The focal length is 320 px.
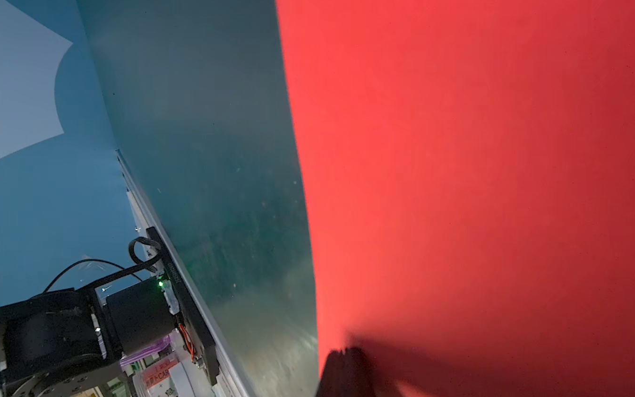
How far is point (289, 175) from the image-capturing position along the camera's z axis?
99 mm

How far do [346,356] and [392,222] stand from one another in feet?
0.132

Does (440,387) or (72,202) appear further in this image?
(72,202)

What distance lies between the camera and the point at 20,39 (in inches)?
17.23

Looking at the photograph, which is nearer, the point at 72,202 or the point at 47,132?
the point at 47,132

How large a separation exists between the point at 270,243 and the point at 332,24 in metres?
0.085

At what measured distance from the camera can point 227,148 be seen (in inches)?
5.24

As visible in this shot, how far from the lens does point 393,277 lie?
77mm

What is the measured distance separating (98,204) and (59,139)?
126 millimetres

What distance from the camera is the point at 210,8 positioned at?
106mm

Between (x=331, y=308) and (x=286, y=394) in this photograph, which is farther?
(x=286, y=394)

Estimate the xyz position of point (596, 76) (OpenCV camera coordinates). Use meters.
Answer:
(0.035, -0.014, 0.037)

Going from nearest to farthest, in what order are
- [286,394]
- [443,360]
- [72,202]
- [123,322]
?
[443,360] < [286,394] < [123,322] < [72,202]

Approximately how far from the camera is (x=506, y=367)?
0.062 m

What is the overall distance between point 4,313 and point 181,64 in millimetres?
297

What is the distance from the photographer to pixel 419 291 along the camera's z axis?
72 mm

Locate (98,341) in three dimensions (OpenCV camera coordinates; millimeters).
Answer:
(-203, 125, 319)

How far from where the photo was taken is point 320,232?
0.096 m

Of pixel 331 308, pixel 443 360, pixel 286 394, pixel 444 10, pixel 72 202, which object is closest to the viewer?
pixel 444 10

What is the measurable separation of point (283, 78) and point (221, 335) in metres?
0.239

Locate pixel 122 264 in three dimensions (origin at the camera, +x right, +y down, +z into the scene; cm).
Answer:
(-39.1, 12.4, 67.9)

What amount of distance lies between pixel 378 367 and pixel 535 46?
84mm

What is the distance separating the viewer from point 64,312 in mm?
321
